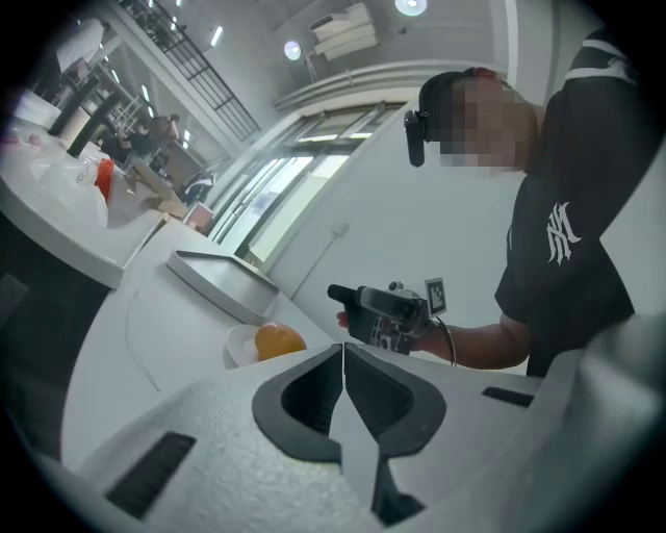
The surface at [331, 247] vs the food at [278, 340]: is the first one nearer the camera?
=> No
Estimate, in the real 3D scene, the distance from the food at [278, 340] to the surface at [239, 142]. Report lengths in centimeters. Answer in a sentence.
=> As the crow flies, the food at [278, 340] to the surface at [239, 142] is 568.7 centimeters.
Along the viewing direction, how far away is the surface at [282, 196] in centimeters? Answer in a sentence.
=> Seen from the camera, the surface at [282, 196] lies at a depth of 195.0 centimeters.
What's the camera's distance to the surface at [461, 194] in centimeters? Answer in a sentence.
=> Along the camera's viewing axis, the surface at [461, 194] is 75.9 centimeters out.
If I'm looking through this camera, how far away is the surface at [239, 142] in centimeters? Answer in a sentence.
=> The camera depth at the surface at [239, 142] is 347.8 centimeters.
